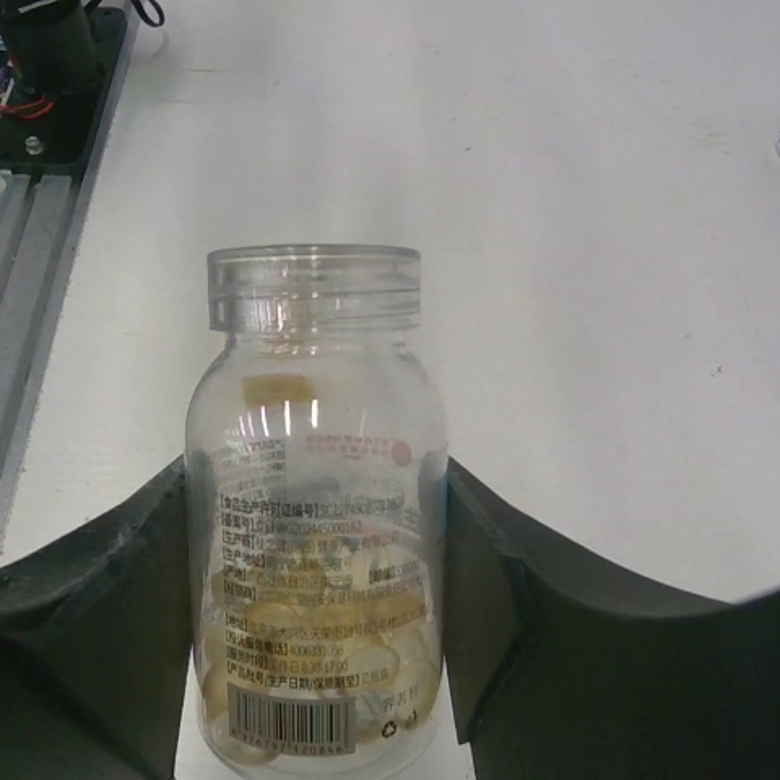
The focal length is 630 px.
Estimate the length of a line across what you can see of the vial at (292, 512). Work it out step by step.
Actual size ≈ 4.8 cm
Opposite edges: (189, 512), (444, 512)
Apparent size = 444 - 189 = 255 px
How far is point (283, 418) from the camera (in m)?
0.101
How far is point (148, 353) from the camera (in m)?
0.377
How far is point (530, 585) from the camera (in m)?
0.077
